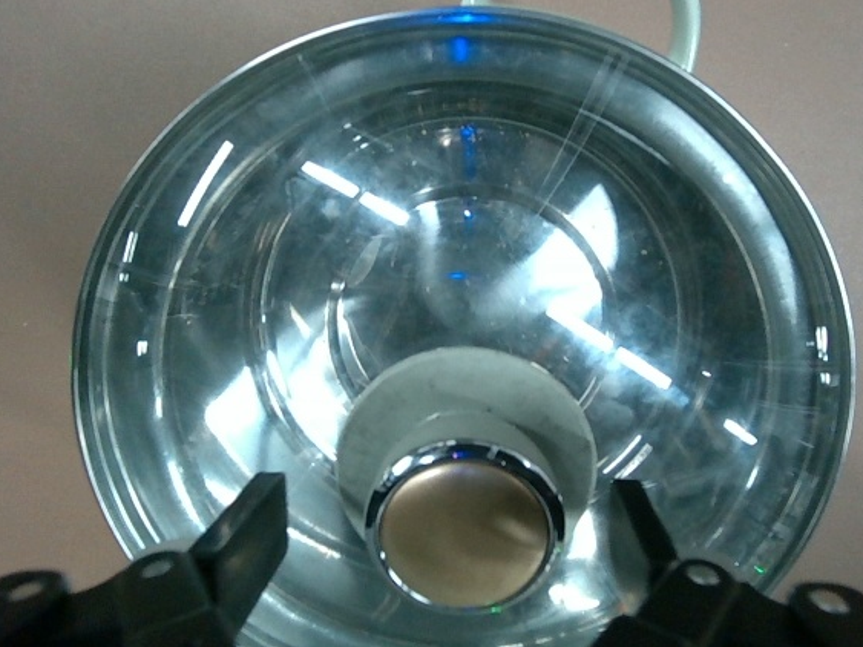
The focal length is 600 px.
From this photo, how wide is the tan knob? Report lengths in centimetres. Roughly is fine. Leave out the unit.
4
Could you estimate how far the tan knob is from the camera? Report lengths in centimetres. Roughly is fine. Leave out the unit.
13
